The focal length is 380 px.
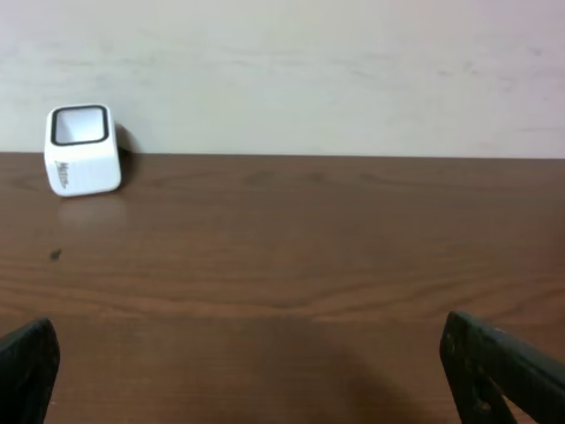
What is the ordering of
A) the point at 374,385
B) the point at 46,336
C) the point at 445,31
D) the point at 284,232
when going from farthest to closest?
1. the point at 445,31
2. the point at 284,232
3. the point at 374,385
4. the point at 46,336

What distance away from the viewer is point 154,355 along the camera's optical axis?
0.921 feet

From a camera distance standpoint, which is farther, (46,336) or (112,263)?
(112,263)

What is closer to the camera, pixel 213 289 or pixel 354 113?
pixel 213 289

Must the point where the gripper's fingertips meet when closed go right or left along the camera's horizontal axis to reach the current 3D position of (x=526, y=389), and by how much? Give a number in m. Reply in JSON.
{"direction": "right", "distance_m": 0.054}

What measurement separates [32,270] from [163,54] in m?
0.337

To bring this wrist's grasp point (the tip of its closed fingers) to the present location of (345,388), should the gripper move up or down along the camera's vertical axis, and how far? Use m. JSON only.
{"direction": "down", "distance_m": 0.089}

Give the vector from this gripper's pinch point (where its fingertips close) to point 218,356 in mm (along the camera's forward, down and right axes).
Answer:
(192, 75, -39)

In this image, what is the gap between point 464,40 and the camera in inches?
21.68

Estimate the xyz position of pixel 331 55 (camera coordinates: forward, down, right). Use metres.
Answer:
(0.544, -0.219, 0.067)

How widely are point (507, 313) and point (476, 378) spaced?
0.306 meters

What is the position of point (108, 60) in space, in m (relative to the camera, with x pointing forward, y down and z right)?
(0.518, -0.216, -0.247)

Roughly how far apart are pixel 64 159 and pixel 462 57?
0.551 meters

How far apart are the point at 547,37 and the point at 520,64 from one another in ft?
0.139

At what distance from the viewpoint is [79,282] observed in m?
0.340

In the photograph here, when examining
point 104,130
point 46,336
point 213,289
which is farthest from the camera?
point 104,130

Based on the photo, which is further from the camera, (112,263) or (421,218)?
(421,218)

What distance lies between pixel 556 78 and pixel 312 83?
35.1 centimetres

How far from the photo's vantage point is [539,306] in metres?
0.360

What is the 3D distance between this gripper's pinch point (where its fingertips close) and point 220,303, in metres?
0.247

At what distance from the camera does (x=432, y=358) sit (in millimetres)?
301

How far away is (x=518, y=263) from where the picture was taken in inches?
16.25

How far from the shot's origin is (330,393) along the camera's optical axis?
0.881 feet

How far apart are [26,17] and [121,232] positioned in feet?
1.121

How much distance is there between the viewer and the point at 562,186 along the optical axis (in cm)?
57.5

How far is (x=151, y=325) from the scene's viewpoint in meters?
0.304

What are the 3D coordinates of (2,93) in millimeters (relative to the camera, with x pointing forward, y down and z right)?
(527, -178, -419)
